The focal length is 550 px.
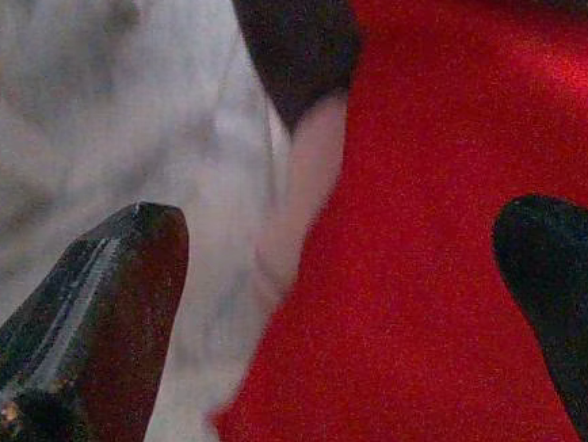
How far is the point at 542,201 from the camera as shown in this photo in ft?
0.304

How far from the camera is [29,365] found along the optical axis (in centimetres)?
6.0

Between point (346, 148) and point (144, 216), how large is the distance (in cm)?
24.5

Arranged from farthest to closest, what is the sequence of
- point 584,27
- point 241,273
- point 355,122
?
point 241,273 > point 355,122 > point 584,27

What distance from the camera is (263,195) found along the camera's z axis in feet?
2.248

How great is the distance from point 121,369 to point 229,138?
0.643 meters

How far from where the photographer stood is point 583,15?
0.216m

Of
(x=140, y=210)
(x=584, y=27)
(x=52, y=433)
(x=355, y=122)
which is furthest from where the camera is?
(x=355, y=122)

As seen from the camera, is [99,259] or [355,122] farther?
[355,122]

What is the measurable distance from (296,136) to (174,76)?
1.130ft

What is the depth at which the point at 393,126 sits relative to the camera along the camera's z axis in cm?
28.8

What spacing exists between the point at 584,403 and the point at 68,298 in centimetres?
7.0

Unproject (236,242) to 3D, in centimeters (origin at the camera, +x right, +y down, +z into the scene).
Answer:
(-7.0, 2.5, 67.2)

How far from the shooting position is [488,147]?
0.254 meters

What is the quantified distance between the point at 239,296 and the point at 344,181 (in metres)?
0.366

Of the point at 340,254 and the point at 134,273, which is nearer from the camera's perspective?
the point at 134,273

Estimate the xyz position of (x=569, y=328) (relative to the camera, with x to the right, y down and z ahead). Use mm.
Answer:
(40, 16, 80)

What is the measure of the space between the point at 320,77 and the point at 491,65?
17.8cm

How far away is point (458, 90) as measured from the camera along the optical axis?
25.1 cm

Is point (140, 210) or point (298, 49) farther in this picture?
point (298, 49)

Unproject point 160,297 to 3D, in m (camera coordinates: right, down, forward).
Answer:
(-0.021, 0.012, 0.089)

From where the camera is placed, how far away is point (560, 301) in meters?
0.082

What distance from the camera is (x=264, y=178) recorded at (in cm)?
68.9
